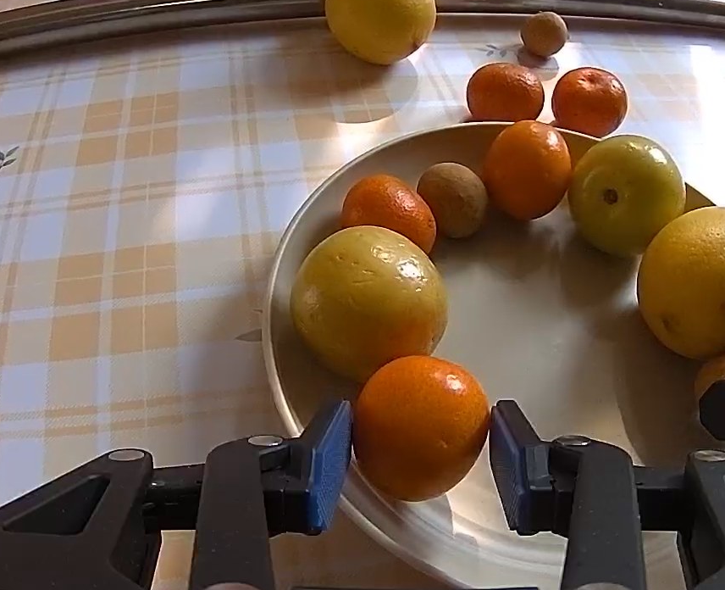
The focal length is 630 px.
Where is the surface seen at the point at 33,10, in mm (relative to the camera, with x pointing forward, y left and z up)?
(310, 197, 162)

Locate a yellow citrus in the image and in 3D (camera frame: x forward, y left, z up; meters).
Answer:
(380, 10), at (0.293, -0.007, 0.140)

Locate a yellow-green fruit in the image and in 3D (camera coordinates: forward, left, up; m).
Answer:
[367, 300], at (0.176, -0.001, -0.002)

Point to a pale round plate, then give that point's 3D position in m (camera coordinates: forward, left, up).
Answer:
(539, 333), at (0.220, -0.063, -0.014)

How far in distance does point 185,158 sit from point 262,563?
0.761 feet

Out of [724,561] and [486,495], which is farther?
[486,495]

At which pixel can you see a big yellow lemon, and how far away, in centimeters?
[716, 281], 18.3 centimeters

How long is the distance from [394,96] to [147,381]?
0.190 metres

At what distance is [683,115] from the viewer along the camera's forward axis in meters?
0.326

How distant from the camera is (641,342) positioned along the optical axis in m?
0.219

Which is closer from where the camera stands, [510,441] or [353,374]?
[510,441]

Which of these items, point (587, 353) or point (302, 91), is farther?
point (302, 91)

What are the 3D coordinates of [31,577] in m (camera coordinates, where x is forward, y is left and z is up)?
(0.062, 0.039, -0.033)

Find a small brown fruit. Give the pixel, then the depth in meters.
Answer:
[544, 34], 0.334 meters

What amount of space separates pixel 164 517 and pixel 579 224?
0.645ft

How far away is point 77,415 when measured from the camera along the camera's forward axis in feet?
0.637

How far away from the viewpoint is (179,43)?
1.092 feet

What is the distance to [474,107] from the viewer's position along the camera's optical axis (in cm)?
28.9

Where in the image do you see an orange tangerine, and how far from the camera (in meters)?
(419,427), 0.141 meters

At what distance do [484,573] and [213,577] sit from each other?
4.16 inches

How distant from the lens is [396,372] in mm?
149

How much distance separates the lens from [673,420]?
0.651 feet

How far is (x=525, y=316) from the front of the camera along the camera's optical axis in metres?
0.225
